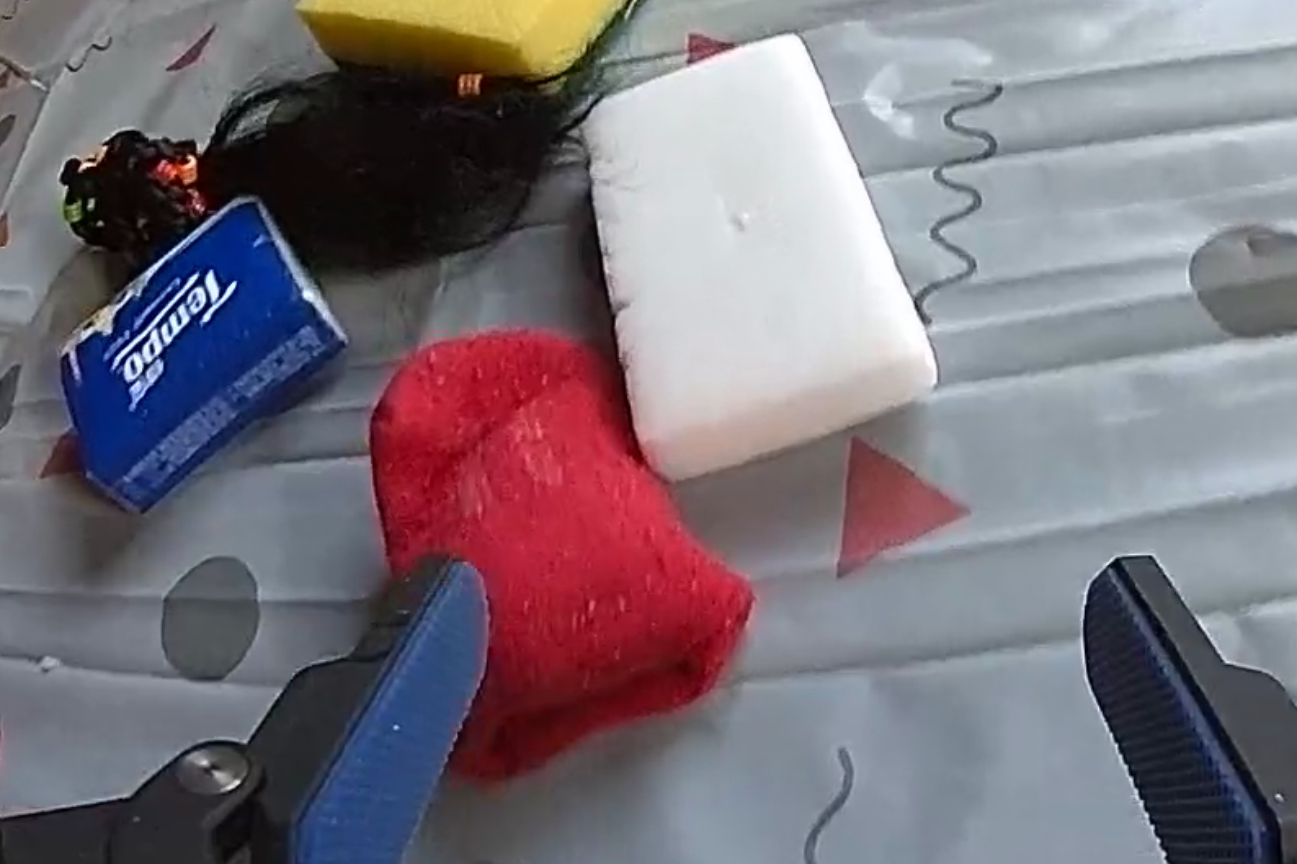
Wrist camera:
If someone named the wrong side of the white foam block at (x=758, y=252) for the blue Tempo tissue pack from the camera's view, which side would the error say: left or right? right
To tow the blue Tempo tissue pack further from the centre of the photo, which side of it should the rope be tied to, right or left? left
